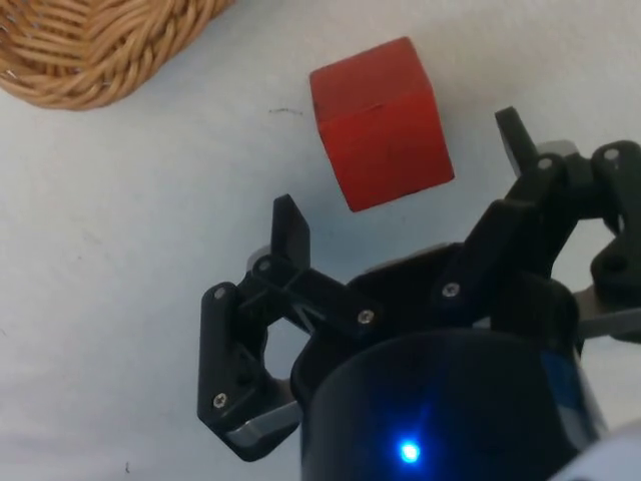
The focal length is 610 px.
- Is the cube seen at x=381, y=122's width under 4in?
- yes
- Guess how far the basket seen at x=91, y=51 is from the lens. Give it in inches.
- about 8.4in
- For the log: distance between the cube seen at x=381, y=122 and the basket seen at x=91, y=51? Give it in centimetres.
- about 11.0cm
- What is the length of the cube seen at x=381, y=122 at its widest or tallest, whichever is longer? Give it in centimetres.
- about 6.7cm
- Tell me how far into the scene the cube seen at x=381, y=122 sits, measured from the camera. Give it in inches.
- about 9.7in
